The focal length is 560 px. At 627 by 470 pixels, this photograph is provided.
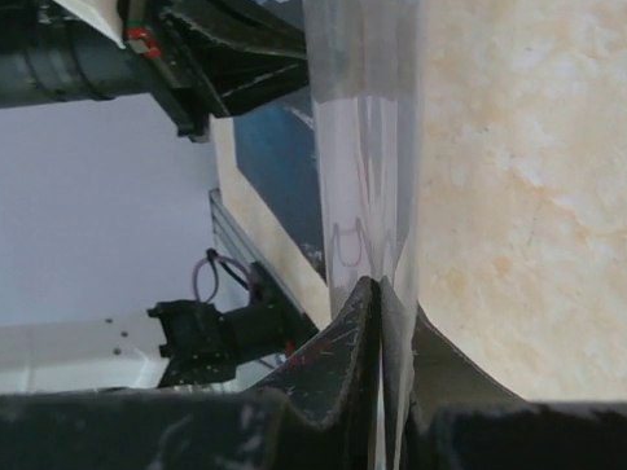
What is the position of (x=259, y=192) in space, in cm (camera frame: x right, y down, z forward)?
(-5.8, -4.9, 64.8)

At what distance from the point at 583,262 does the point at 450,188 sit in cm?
9.7

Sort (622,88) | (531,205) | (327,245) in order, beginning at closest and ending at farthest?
1. (622,88)
2. (531,205)
3. (327,245)

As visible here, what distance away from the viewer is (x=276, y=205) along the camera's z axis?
59.9 cm

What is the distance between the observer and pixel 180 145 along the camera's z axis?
0.859 meters

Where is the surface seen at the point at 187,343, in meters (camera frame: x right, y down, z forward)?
(-0.124, 0.109, 0.594)

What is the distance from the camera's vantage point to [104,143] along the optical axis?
0.814 meters

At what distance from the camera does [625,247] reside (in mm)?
209

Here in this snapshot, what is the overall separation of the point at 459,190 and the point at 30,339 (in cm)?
41.3

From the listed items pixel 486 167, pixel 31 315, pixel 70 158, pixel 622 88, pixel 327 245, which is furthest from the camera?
pixel 31 315

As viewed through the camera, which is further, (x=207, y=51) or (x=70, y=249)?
(x=70, y=249)

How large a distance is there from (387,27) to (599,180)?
105 mm

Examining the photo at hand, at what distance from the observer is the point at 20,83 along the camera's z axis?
1.022 ft

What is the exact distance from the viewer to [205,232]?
93.9 centimetres

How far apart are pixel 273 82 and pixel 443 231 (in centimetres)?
13.4

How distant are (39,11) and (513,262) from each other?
0.880 feet

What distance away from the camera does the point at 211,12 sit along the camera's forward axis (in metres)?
0.290

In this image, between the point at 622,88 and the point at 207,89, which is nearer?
the point at 622,88

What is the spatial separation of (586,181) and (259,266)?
53.5cm

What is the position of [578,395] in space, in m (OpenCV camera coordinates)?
(0.126, 0.077, 0.254)

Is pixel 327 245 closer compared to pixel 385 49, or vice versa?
pixel 385 49

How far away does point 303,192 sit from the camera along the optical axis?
1.704ft

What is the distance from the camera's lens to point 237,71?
32.3cm
